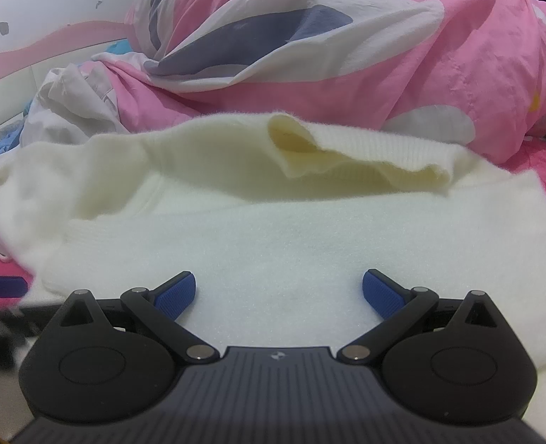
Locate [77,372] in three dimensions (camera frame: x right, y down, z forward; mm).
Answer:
(-46, 35, 42)

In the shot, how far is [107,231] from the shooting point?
8.26 inches

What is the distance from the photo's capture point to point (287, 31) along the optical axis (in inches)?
7.42

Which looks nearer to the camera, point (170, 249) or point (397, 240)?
point (397, 240)

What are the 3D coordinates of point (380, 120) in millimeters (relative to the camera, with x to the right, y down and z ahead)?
(88, -84, 193)

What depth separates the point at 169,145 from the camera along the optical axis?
0.224 metres

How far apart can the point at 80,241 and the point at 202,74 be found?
198 mm

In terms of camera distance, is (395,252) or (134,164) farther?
(134,164)

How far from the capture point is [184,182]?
0.236 metres

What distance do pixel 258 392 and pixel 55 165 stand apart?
1.015 ft

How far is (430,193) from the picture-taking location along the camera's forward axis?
16.7 cm

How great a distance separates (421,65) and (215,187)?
8.29 inches

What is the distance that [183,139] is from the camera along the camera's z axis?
21.7 cm

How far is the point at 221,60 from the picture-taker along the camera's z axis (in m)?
0.209

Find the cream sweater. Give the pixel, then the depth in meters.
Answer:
[273,242], 0.169 meters

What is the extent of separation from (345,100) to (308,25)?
7.4 cm

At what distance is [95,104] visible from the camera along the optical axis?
243 millimetres

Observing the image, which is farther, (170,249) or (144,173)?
(144,173)
